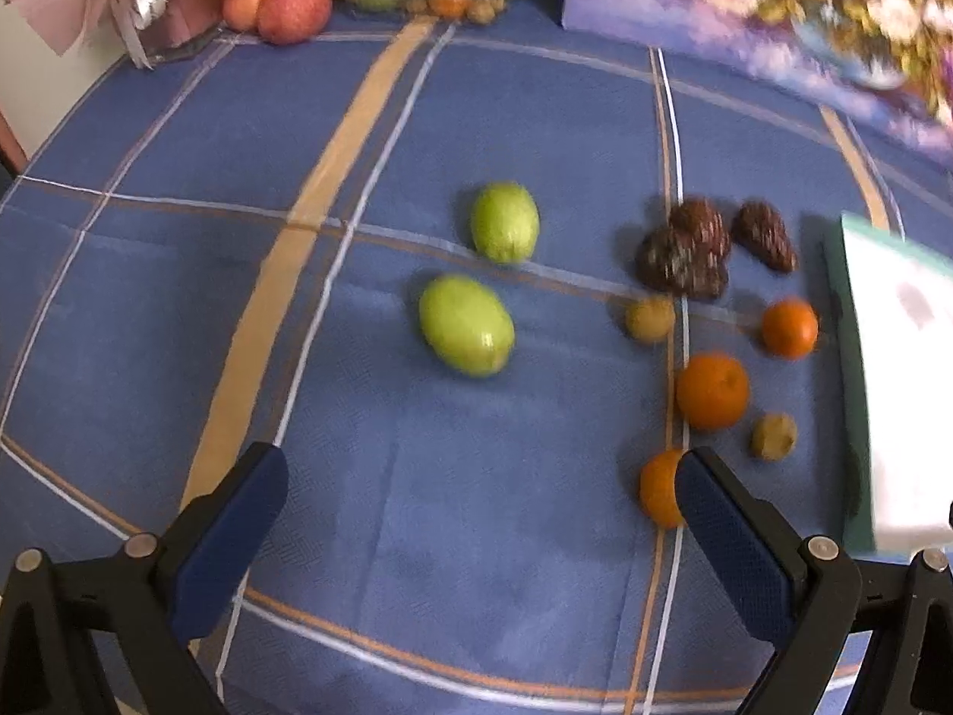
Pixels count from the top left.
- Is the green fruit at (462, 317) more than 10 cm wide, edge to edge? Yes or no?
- No
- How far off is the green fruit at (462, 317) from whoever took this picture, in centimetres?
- 21 cm
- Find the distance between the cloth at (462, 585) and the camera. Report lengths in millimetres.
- 182 mm
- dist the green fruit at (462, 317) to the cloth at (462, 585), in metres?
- 0.12 m
